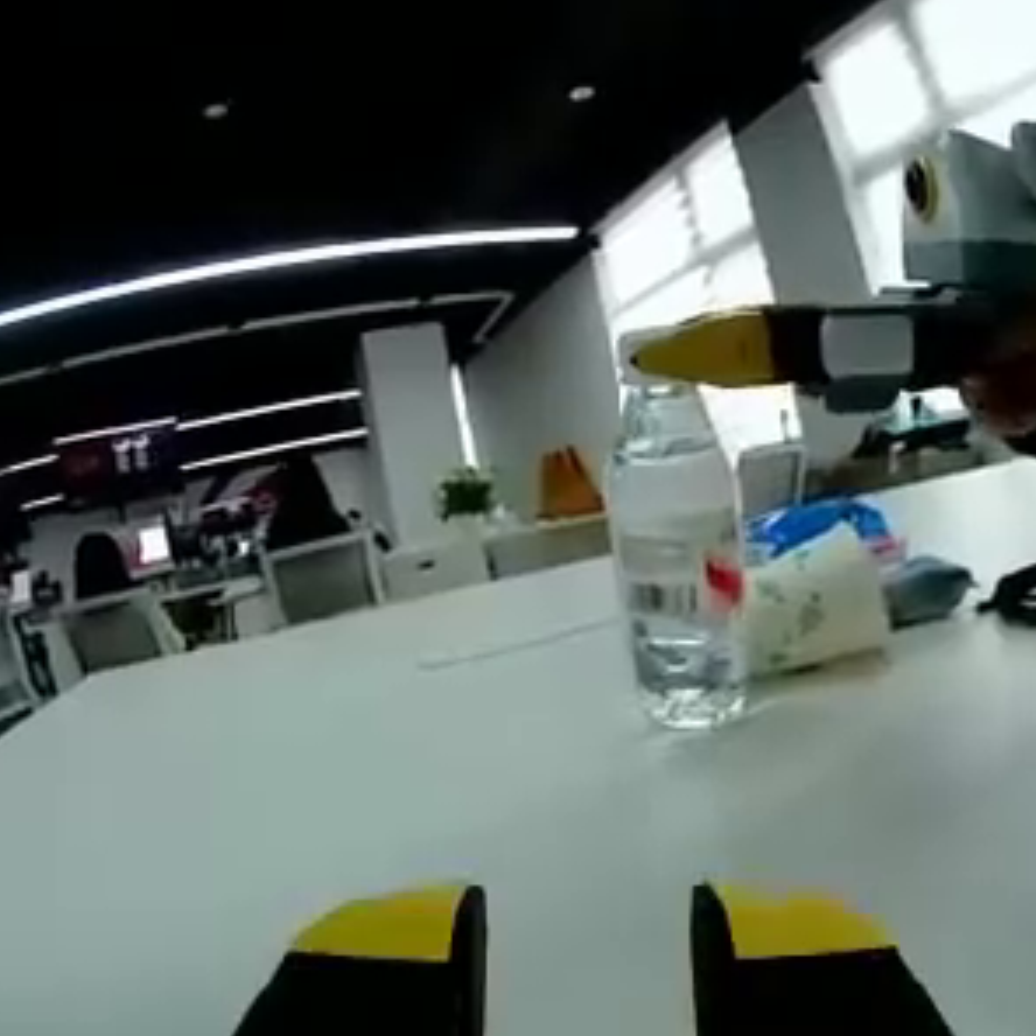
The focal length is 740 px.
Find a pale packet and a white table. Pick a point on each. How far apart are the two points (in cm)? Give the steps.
Pale packet: at (806, 600), depth ≈ 39.2 cm
White table: at (166, 845), depth ≈ 28.8 cm
Offset in the image plane ≈ 34.2 cm
Depth offset = 39.2 − 28.8 = 10.4 cm
Straight-line distance = √(offset in the image plane² + depth offset²) = √(34.2² + 10.4²) = 35.7 cm
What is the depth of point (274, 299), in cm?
450.3
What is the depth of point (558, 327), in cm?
549.8
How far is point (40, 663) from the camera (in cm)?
225.3
